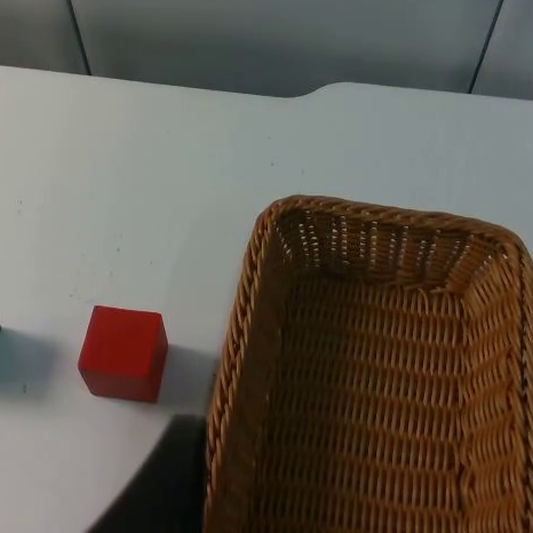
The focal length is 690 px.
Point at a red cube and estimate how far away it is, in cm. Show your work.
Location: (122, 352)
Edge pixels: (117, 399), (129, 310)
Span in pixels = √((129 - 117)² + (399 - 310)²) = 90 px
Physical span ≈ 6.6 cm
Distance from the camera = focal length × physical span / span in pixels = 690 × 6.6 / 90 = 50.6 cm
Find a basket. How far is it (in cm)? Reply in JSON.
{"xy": [237, 362], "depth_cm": 45.7}
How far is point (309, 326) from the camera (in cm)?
53.3
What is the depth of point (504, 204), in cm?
59.3
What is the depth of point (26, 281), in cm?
57.0
